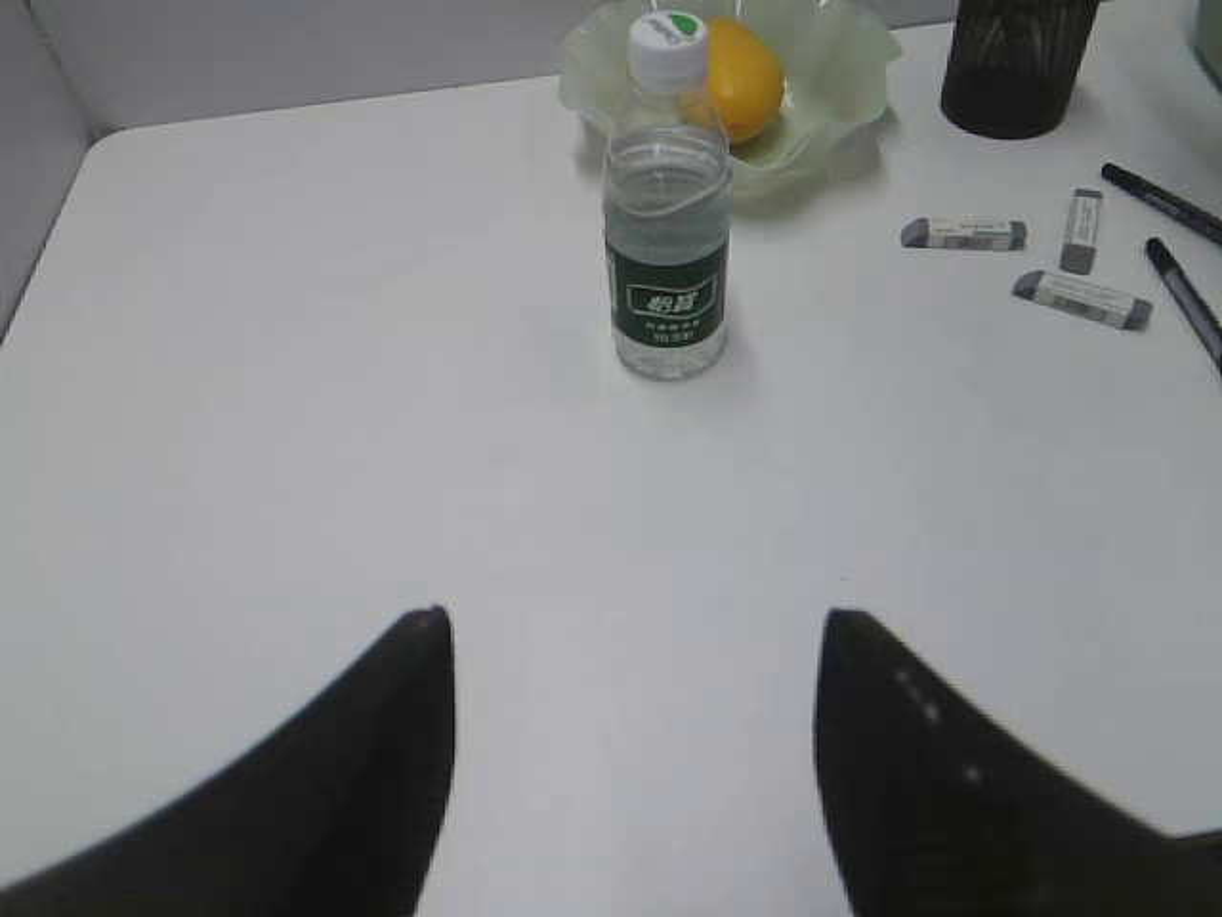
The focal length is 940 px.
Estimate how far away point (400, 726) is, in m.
0.095
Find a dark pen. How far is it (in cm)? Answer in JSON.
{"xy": [1198, 314], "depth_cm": 47.9}
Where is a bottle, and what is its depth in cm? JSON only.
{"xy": [669, 151], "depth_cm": 39.7}
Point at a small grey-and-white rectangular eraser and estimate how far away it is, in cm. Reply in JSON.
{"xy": [930, 230], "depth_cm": 53.0}
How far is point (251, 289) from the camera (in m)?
0.551
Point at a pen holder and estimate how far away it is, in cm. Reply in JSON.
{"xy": [1016, 52], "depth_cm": 56.6}
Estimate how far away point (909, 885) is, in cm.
8.7
